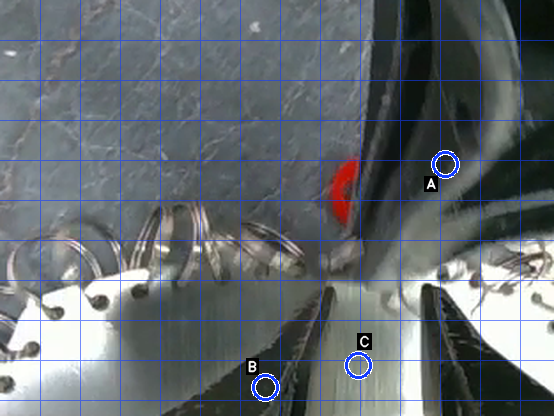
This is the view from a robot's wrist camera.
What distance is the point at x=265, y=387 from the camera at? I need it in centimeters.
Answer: 9.3
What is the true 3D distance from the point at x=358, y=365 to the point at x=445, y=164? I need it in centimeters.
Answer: 8.4
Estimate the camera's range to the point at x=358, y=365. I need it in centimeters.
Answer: 18.0
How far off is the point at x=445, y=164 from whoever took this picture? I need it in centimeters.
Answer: 11.1
